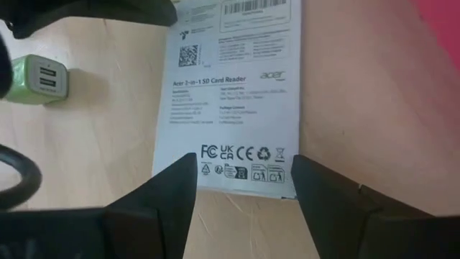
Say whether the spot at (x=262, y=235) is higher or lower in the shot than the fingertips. Lower.
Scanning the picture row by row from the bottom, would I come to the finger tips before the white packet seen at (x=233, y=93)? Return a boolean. True.
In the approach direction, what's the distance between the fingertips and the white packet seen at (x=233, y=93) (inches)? ~1.1 inches.
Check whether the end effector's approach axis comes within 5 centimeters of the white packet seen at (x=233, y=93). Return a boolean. True
